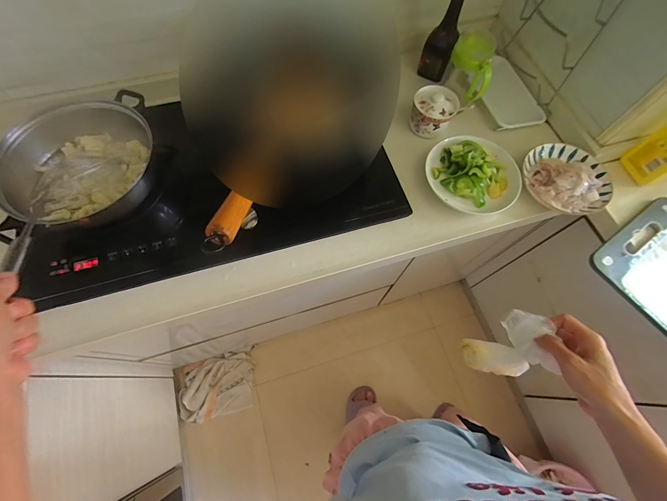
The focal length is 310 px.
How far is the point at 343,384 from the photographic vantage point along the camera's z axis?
1283 mm

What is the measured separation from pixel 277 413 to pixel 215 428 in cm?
23.6

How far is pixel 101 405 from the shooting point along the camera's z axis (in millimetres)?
733

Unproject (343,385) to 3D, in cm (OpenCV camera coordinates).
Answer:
(4.1, 56.8, 128.1)

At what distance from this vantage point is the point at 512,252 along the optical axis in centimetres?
101.4

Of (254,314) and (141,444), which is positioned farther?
(254,314)

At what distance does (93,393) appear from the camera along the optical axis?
0.719 m

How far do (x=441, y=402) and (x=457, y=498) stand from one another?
119.8cm

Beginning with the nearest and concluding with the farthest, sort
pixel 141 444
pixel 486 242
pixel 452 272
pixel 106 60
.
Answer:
1. pixel 106 60
2. pixel 141 444
3. pixel 486 242
4. pixel 452 272

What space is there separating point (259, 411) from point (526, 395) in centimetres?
100.6

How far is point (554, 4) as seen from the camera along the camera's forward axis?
0.632 meters

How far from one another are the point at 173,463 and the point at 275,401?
375mm

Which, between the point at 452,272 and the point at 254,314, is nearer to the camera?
the point at 254,314

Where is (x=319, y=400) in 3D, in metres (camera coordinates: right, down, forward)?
(-0.057, 0.607, 1.235)

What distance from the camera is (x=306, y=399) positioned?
122.9 centimetres

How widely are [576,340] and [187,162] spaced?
85.6cm

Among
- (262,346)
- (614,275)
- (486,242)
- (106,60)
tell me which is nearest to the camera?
(614,275)

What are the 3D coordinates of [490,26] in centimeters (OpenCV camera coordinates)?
(42.2, -60.0, 81.9)

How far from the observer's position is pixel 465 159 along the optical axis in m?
0.641

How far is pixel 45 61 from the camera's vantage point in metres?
0.628

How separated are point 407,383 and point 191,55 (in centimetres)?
135.9

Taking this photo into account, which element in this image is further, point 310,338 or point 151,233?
point 310,338

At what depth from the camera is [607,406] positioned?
1.089 ft
